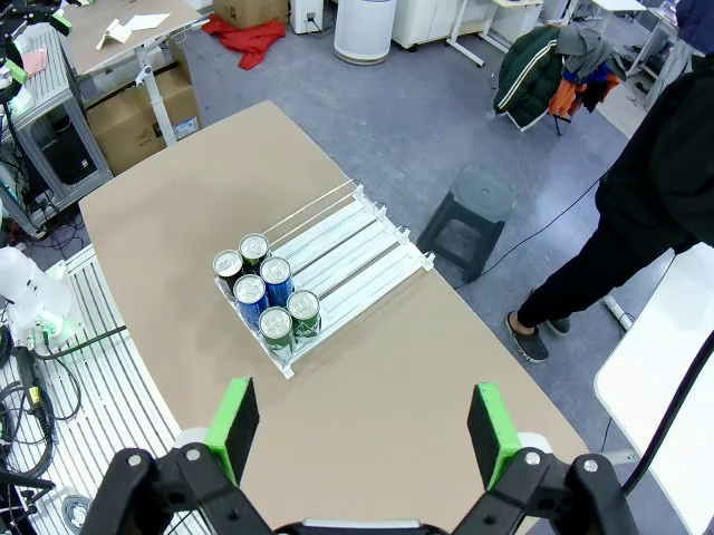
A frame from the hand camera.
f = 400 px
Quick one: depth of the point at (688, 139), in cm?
It's 62.2 centimeters away.
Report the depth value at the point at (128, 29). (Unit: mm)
1299 millimeters, roughly.
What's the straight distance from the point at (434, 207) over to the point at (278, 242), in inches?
Best guess: 53.6 inches.
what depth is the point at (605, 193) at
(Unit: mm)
Somewhere near 985 millimeters.
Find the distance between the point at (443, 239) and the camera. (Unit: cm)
Looks like 191.4 centimeters.
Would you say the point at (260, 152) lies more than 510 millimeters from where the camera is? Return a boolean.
true
